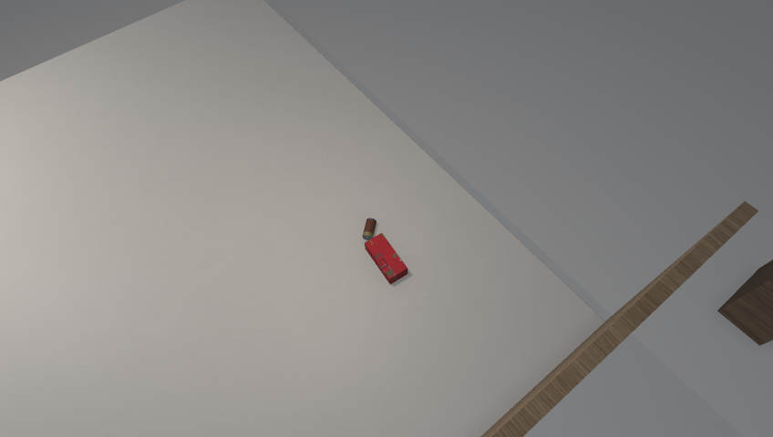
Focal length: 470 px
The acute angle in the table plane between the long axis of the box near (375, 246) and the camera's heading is 30°.
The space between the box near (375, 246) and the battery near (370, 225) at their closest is 9 mm.
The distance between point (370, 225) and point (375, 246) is 64 mm.
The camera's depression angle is 59°.
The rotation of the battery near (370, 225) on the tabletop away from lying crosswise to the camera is 79°.
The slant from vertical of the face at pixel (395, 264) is 90°.
